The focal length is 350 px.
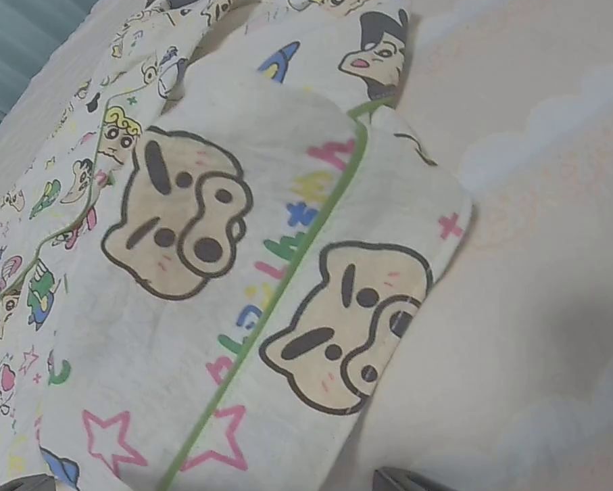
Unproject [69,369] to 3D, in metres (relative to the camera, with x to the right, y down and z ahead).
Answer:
(-0.077, 0.040, 0.093)

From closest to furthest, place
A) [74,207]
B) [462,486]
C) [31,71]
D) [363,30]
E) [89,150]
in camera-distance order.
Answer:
[462,486]
[363,30]
[74,207]
[89,150]
[31,71]

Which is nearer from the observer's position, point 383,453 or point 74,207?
point 383,453

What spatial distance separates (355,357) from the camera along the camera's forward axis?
3.87 inches

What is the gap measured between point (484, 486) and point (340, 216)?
3.30 inches

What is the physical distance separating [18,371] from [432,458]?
0.844 feet

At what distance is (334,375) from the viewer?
0.097m

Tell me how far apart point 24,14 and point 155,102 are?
1508 mm

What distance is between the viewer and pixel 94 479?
8.6cm

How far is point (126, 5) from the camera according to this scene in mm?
590

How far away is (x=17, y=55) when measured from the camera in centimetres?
108.7

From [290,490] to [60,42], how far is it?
68.26 inches

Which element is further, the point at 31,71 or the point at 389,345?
the point at 31,71

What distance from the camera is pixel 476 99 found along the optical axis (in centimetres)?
13.1

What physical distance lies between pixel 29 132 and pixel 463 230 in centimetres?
73.5

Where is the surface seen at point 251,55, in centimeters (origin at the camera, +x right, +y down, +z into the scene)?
(-2.9, -12.0, 21.1)

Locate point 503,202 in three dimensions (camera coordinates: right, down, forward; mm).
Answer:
(62, -15, 109)

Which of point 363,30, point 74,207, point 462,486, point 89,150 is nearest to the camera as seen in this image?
point 462,486

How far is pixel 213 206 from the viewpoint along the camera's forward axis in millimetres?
98

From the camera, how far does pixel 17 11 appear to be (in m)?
0.978

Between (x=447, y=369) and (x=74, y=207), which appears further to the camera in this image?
(x=74, y=207)

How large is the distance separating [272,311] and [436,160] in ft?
0.258

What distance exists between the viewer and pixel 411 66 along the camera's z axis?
153mm
